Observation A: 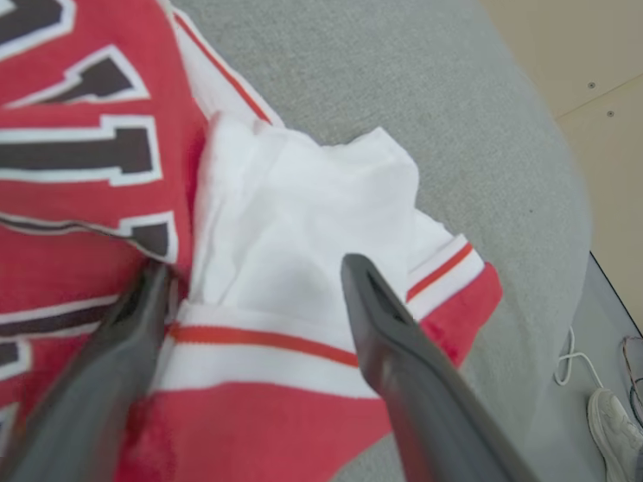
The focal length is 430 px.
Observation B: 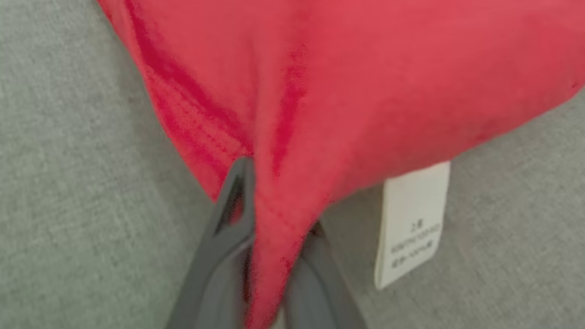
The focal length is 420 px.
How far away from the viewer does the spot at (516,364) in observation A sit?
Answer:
0.264 metres
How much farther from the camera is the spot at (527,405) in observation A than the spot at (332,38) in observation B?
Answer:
0.098 metres
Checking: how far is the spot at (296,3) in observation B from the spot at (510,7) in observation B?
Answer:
0.104 metres
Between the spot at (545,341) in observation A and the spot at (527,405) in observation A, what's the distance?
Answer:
0.057 metres
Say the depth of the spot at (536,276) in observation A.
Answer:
0.319 metres
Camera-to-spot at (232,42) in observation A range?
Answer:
0.188 metres
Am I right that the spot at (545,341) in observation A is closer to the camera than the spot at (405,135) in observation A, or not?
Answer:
no
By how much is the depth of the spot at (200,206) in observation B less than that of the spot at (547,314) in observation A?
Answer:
0.188 metres
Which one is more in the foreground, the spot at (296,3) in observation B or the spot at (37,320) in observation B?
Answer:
the spot at (37,320) in observation B
